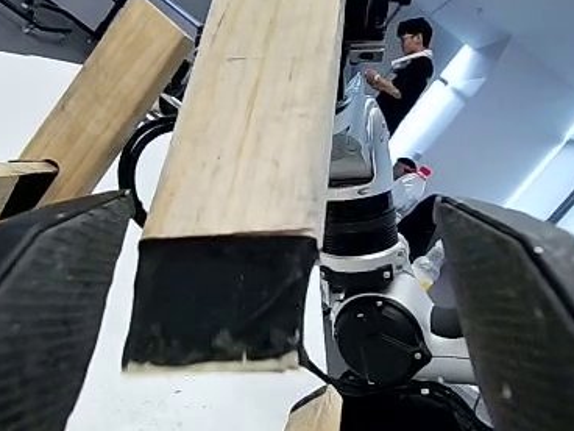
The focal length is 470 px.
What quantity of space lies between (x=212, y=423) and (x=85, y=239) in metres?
0.363

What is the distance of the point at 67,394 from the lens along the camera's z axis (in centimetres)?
7.7

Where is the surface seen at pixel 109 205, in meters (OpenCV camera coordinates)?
(-0.034, -0.002, 0.093)

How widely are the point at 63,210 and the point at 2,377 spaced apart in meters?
0.028

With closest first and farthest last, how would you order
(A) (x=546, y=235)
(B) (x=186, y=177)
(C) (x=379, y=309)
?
(A) (x=546, y=235) → (B) (x=186, y=177) → (C) (x=379, y=309)

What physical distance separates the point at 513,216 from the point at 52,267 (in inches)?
2.90

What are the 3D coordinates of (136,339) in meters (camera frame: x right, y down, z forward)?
(-0.026, 0.021, 0.084)

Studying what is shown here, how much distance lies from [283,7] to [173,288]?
0.253ft

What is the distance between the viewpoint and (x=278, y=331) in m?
0.082

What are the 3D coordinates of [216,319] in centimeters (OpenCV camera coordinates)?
(-1.2, 1.8, 8.3)

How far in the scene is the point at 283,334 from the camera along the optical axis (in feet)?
0.267

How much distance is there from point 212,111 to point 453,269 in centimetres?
6.0

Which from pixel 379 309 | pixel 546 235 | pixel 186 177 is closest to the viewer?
pixel 546 235

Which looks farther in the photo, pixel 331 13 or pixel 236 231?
pixel 331 13

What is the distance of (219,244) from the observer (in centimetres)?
8.7

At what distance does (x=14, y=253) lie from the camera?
0.214 feet

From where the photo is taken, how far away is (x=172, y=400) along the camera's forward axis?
15.58 inches

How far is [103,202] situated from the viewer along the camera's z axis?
0.091 m

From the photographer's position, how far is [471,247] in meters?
0.083

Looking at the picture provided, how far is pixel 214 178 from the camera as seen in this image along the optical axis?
0.095 metres

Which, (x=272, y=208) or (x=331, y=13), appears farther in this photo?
(x=331, y=13)
